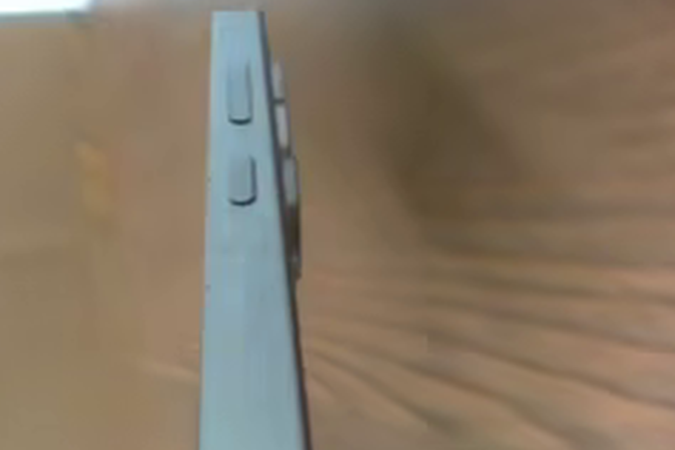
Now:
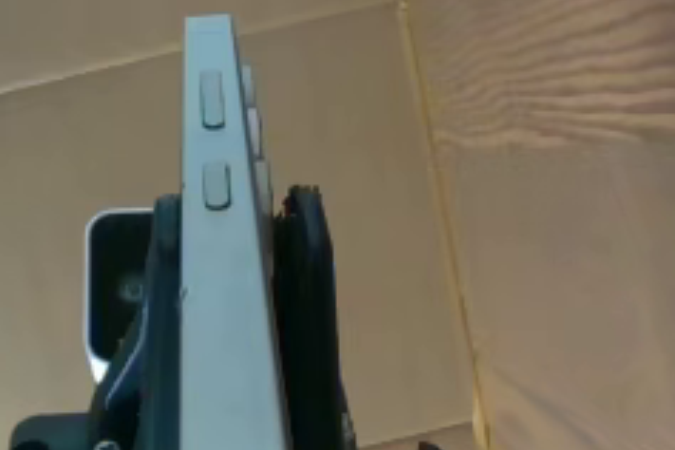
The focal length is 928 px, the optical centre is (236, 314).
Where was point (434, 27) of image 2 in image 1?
[127, 263]
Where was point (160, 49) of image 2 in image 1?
out of view
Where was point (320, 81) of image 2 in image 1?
[29, 297]
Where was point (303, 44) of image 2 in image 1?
[15, 264]
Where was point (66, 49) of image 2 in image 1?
out of view
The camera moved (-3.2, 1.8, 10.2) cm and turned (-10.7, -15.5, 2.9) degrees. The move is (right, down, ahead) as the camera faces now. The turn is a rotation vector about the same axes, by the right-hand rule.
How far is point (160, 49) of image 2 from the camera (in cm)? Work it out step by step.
Match in image 1: out of view, so can't triangulate
Depth by eye ≈ 74.3 cm
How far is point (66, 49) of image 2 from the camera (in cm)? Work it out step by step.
Match in image 1: out of view, so can't triangulate
Depth by eye ≈ 73.8 cm
